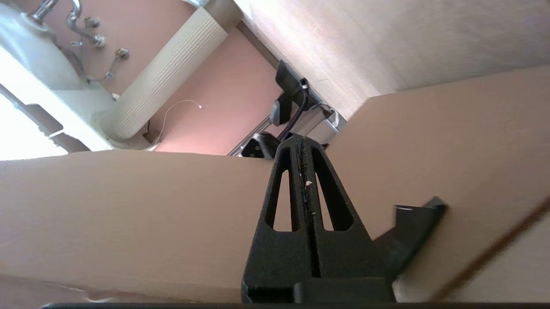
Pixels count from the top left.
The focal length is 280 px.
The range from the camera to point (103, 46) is 145 centimeters.
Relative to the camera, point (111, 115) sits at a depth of 125 centimeters.
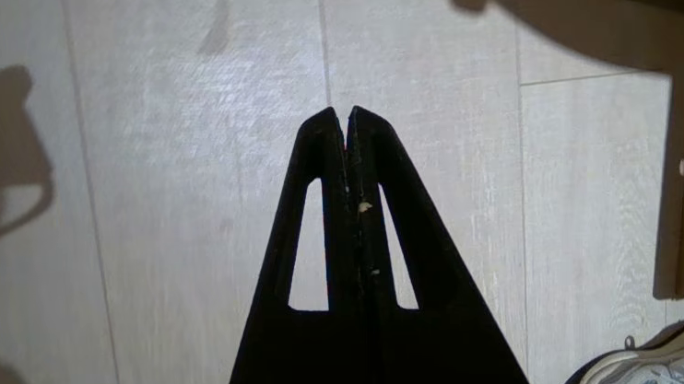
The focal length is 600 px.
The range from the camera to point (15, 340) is 44 centimeters.
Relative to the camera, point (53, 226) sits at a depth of 43 centimeters.
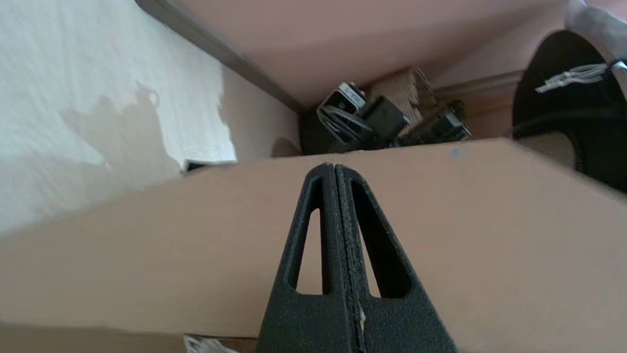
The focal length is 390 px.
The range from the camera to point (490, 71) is 119 centimeters.
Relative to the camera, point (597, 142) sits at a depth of 75 centimeters.
